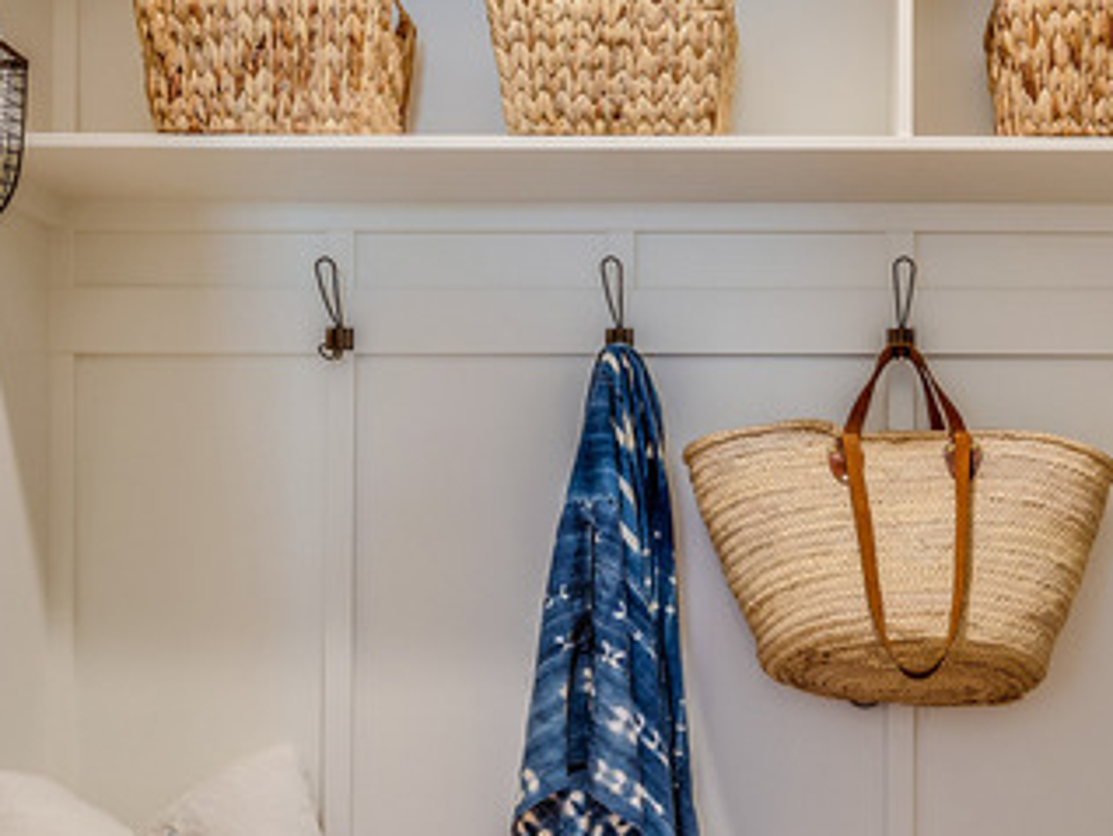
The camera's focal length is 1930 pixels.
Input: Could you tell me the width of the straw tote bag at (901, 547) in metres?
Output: 0.46 metres
